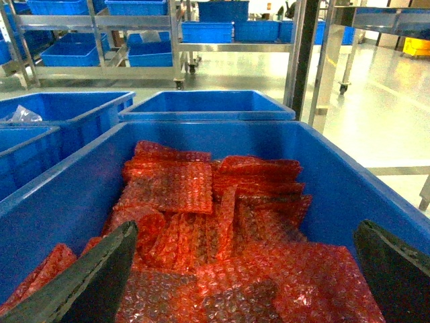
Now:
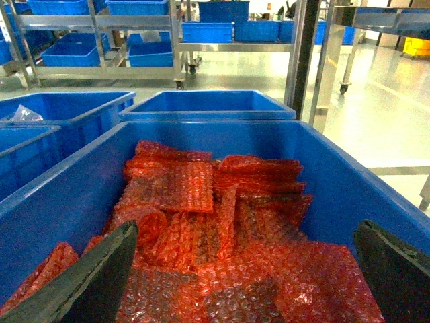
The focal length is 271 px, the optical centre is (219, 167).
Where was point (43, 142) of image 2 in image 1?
[42, 143]
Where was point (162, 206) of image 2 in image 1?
[161, 207]
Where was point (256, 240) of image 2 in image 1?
[256, 241]
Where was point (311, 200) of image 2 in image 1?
[310, 200]
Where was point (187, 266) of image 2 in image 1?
[185, 268]
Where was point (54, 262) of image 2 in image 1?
[52, 264]
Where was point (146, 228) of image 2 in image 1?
[144, 229]
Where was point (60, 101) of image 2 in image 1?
[60, 102]
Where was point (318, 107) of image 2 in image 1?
[317, 107]
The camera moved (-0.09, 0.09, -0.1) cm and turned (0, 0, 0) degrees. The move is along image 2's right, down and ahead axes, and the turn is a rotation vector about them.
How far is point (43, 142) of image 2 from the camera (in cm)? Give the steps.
In image 1: (42, 143)
Lens distortion: small
Without the rotation = (42, 143) rotated by (0, 0, 0) degrees = (42, 143)
Shift in x = 42 − 43 = -1 px, too small to triangulate
Estimated depth ≈ 43.8 cm
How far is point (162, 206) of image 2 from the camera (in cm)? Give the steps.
In image 1: (161, 207)
Lens distortion: small
Without the rotation = (161, 207) rotated by (0, 0, 0) degrees = (161, 207)
Shift in x = 161 − 162 = -1 px, too small to triangulate
Estimated depth ≈ 35.7 cm
